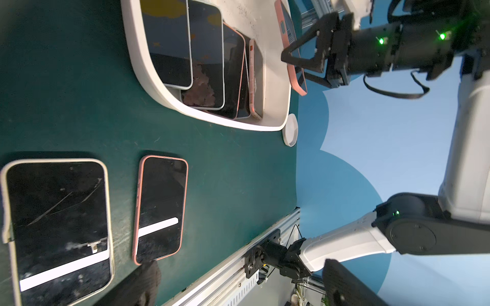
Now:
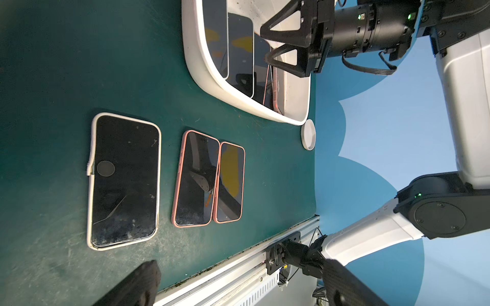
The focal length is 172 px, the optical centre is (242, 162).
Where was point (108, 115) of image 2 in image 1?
[25, 162]
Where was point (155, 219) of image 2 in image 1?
[109, 266]
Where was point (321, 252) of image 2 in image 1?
[299, 255]
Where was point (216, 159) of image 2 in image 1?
[183, 182]
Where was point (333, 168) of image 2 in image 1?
[314, 162]
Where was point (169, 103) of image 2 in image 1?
[116, 127]
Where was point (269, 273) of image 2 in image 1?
[247, 277]
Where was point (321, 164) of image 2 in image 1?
[303, 158]
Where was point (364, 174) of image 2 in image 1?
[344, 170]
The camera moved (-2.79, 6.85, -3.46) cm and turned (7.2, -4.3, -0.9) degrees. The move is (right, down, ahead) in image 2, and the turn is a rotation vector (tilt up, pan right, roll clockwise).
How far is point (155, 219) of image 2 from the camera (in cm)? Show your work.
Match in image 1: (109, 266)
Lens distortion: small, but non-square pixels can throw off triangulation
Estimated depth ≈ 24.2 cm
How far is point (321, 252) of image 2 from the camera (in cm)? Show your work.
Match in image 1: (299, 255)
Lens distortion: small, but non-square pixels can throw off triangulation
Estimated depth ≈ 40.6 cm
